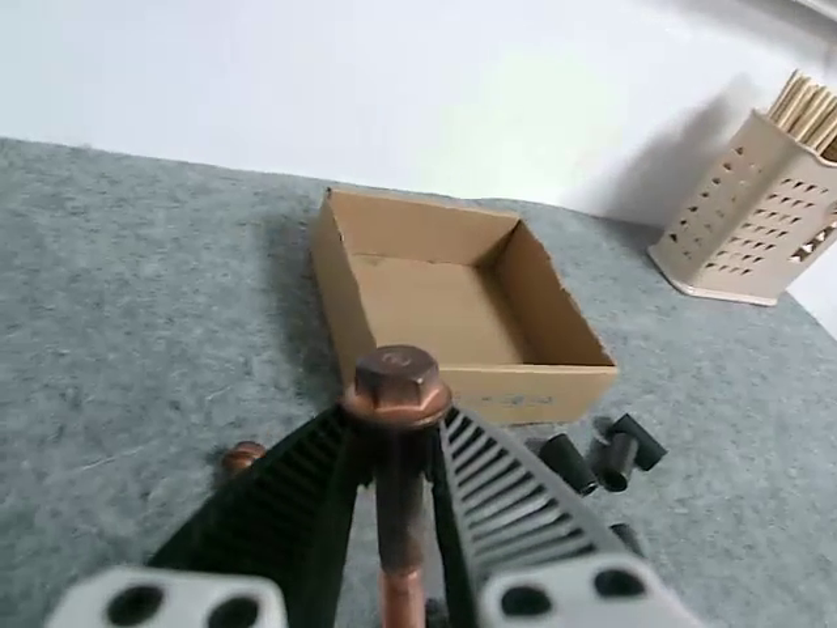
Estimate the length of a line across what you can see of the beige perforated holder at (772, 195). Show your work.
Physical size ≈ 15.4 cm
Opposite edges: (703, 296), (811, 151)
Size in the image = √((811 − 703)² + (296 − 151)²) = 181 px
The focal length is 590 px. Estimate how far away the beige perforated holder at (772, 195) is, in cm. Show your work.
Distance from the camera = focal length × physical size / size in the image = 590 × 15.4 / 181 = 50.2 cm
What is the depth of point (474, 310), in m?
0.42
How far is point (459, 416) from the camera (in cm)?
11.6
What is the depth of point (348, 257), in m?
0.33
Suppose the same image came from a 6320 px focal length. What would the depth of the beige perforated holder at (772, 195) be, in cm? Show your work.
Distance from the camera = focal length × physical size / size in the image = 6320 × 15.4 / 181 = 537.7 cm
